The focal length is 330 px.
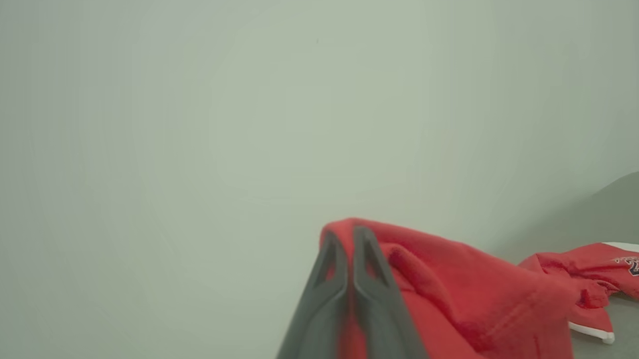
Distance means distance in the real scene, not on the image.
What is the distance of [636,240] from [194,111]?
865 mm

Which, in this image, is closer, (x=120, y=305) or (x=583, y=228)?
(x=120, y=305)

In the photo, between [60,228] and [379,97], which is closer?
[60,228]

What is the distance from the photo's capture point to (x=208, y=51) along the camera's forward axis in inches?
21.01

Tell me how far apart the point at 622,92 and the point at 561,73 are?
0.487 meters

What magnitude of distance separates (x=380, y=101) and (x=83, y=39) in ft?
1.614

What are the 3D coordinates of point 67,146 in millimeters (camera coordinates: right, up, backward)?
(-343, 45, -476)

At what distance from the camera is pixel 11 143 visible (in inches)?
17.70

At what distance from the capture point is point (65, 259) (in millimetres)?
487

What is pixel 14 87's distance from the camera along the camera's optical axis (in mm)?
445

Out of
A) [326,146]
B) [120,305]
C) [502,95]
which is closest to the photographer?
[120,305]

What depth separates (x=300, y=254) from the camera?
0.644m

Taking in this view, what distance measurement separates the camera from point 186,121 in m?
0.536

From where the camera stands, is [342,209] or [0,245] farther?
[342,209]

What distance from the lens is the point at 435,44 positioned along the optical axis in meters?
0.709

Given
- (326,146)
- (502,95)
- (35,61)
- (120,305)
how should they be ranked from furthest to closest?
(502,95)
(326,146)
(120,305)
(35,61)

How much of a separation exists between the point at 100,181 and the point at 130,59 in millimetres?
180

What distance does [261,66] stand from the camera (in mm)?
569

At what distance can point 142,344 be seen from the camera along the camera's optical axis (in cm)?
53.9

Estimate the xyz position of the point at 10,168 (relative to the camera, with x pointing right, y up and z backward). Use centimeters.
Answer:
(-40.3, 1.4, -45.2)

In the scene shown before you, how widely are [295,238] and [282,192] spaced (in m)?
0.094

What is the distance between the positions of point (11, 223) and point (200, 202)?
0.239 m

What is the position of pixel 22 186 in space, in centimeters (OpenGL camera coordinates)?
(-39.3, -0.9, -45.9)
